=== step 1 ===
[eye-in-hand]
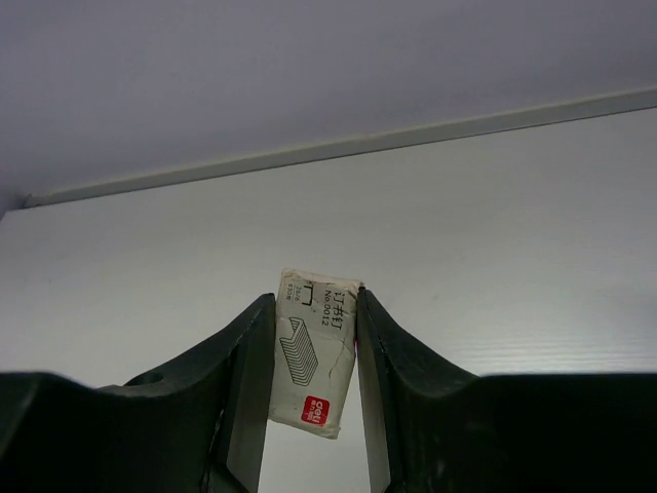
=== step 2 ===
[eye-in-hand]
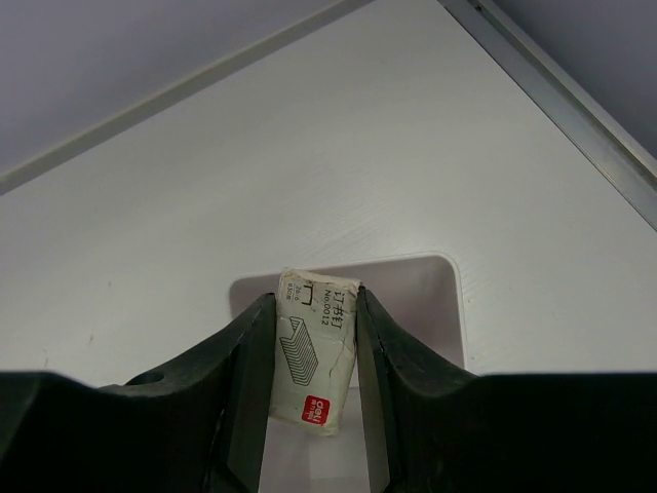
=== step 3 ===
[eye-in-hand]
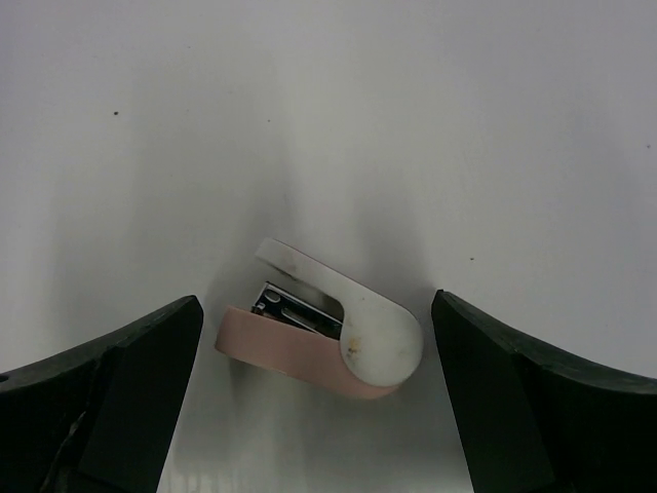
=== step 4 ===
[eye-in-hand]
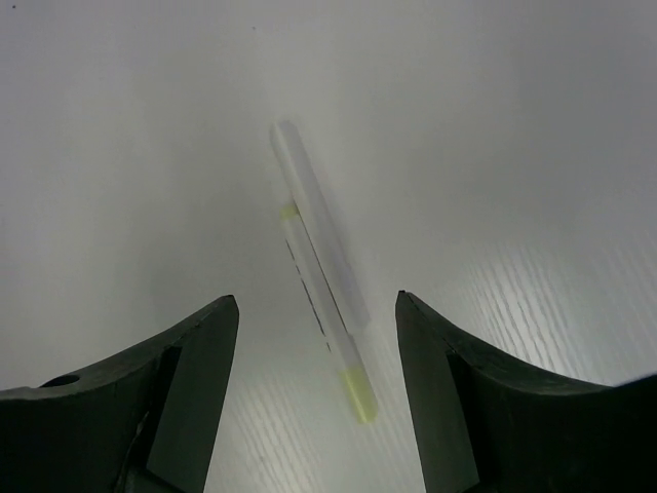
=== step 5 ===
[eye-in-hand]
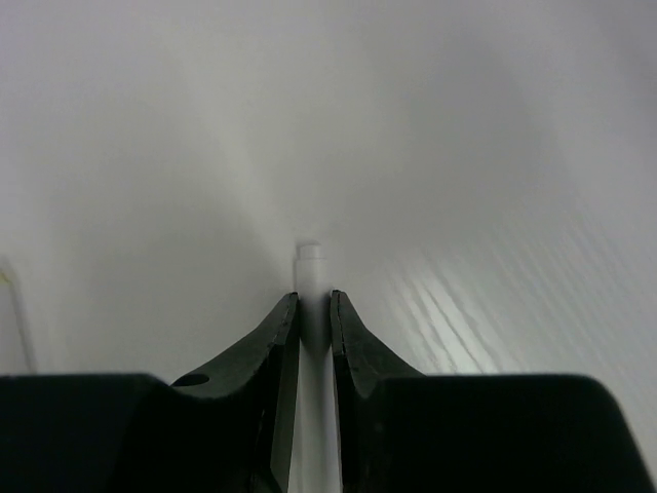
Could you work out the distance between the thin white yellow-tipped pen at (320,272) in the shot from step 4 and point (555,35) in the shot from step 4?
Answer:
My estimate is 7.1 inches.
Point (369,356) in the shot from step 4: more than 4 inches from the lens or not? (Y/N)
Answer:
Y
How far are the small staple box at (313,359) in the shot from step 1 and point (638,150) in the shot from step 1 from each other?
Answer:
Roughly 15.4 inches.
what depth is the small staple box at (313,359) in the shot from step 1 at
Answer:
It's roughly 5.3 inches from the lens.
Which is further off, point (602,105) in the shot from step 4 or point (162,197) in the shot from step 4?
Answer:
Point (162,197) in the shot from step 4 lies farther out.
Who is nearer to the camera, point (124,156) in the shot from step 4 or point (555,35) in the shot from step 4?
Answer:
Point (555,35) in the shot from step 4 is the nearer one.
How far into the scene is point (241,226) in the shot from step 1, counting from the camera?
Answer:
Roughly 19.0 inches.
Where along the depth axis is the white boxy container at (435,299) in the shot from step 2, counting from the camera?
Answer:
It's 6.8 inches away.
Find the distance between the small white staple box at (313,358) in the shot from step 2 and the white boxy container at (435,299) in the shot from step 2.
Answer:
Roughly 2.5 inches in a straight line.
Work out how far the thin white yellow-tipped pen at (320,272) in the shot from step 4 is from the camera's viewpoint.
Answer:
It's roughly 8.9 inches from the lens.
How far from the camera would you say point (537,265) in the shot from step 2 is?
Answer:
11.1 inches.
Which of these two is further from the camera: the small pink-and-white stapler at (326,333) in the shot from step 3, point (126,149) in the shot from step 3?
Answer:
Point (126,149) in the shot from step 3 lies farther out.
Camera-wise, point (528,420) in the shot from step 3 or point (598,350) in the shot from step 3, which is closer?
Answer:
Point (528,420) in the shot from step 3 sits closer.
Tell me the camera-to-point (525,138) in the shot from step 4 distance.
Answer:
Its depth is about 8.4 inches.
